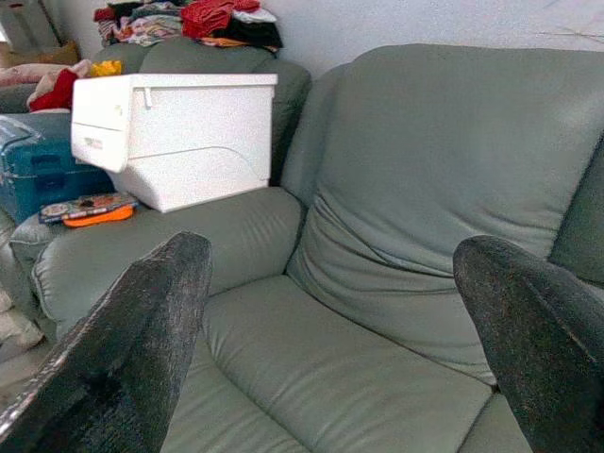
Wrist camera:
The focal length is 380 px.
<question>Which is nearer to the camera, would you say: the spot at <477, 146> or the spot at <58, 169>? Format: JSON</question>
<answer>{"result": "spot at <477, 146>"}</answer>
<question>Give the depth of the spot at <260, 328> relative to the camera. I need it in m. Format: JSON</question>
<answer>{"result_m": 0.736}</answer>
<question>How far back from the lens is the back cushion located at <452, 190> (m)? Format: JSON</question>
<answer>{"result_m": 0.670}</answer>
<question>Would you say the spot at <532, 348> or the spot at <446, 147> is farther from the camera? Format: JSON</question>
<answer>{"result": "spot at <446, 147>"}</answer>
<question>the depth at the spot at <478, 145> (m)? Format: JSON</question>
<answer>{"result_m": 0.650}</answer>
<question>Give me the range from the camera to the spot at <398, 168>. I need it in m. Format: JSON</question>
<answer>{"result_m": 0.731}</answer>
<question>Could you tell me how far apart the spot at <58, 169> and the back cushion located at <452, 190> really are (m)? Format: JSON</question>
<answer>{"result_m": 0.920}</answer>
